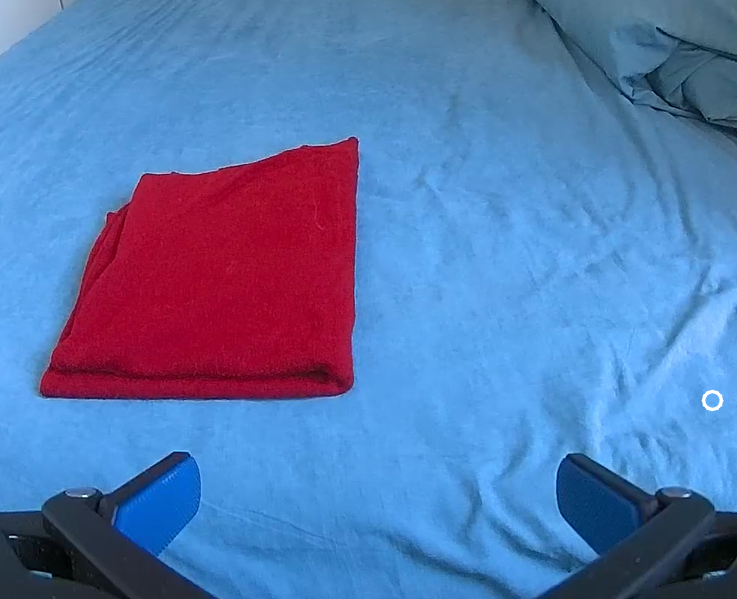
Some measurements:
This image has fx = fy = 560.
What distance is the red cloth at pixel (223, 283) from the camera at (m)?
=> Approximately 0.410 metres.
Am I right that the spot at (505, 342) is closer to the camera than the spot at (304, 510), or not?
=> No.
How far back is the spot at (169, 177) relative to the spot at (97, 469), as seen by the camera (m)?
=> Approximately 0.182 metres.
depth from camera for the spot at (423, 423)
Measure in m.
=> Approximately 0.339 metres.
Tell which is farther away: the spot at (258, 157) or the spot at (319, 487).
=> The spot at (258, 157).
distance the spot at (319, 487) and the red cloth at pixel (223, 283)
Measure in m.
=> Approximately 0.176 metres.
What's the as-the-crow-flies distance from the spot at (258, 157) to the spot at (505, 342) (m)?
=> Approximately 0.339 metres.
